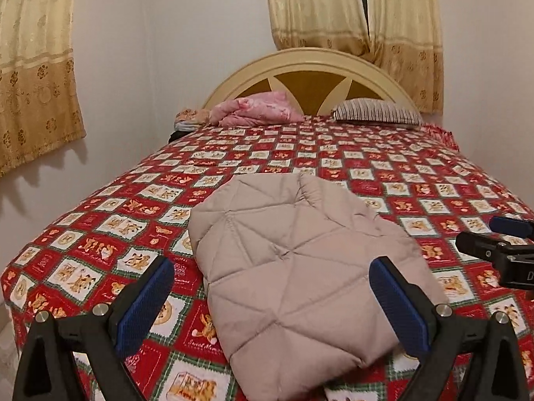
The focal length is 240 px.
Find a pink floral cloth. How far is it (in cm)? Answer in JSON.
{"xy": [268, 108], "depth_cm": 139.9}
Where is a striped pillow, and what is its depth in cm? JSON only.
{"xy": [356, 110], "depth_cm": 137.2}
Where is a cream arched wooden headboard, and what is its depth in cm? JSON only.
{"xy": [317, 78], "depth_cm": 153.7}
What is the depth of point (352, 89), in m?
1.51
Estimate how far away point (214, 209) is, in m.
0.33
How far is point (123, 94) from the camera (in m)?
1.48
